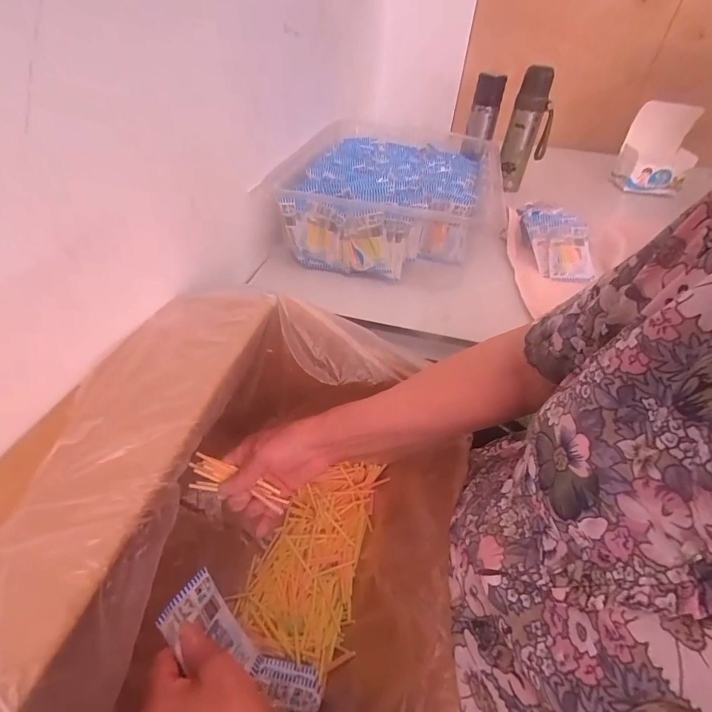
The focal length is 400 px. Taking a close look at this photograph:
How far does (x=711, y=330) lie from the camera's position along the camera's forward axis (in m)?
0.185

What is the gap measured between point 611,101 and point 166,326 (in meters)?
1.542

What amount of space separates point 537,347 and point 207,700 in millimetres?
351

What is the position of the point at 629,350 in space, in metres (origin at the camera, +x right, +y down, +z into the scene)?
(0.147, -0.003, 0.213)

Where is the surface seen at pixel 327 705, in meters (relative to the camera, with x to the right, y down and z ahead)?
(-0.029, 0.354, 0.401)

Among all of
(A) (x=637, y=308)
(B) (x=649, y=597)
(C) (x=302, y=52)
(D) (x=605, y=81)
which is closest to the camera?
(B) (x=649, y=597)

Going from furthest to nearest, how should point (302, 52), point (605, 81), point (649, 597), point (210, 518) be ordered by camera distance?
point (605, 81)
point (302, 52)
point (210, 518)
point (649, 597)

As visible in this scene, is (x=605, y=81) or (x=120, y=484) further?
(x=605, y=81)

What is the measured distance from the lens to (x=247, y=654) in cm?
36.8

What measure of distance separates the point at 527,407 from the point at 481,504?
93 millimetres

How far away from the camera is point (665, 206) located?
1063 millimetres

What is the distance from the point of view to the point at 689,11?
3.486 feet

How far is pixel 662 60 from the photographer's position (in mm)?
1135

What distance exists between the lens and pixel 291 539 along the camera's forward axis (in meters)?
0.512

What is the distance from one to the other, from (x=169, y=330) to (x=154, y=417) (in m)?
0.114

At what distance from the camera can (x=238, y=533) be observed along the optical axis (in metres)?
0.511

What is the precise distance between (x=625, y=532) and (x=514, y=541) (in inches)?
3.43

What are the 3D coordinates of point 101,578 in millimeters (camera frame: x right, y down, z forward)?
(-138, 121, 215)

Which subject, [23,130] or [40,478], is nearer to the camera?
[40,478]

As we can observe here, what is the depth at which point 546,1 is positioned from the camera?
1160mm

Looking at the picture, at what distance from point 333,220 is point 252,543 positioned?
457mm

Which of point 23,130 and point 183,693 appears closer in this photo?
point 183,693

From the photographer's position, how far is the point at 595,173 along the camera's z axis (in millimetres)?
1254
